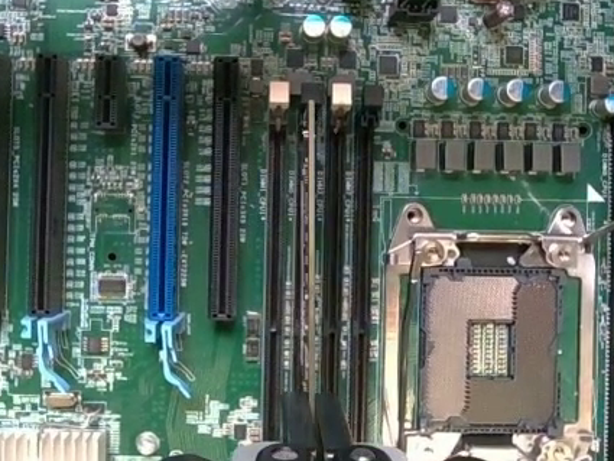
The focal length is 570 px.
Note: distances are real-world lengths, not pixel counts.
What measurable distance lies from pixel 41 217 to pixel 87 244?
0.73 inches

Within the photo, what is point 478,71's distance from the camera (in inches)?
8.20

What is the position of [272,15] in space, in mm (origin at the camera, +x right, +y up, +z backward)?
(-13, 78, -201)

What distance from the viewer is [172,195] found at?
0.19 m

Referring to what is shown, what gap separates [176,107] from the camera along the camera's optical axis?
189 mm

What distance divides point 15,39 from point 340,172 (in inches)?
4.95

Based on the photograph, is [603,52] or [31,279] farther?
[603,52]

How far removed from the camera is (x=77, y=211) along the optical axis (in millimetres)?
198

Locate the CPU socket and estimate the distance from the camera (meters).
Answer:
(489,344), 0.211 meters

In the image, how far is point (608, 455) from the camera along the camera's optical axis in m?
0.22

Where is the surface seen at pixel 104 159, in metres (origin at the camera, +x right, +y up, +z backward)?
(-0.072, 0.025, -0.198)

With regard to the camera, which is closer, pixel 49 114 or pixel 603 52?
pixel 49 114

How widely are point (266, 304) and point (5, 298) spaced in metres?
0.09

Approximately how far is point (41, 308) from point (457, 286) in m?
0.15

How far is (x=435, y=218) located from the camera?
0.684 feet

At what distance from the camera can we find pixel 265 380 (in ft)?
0.67

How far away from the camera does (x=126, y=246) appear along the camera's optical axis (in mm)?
199
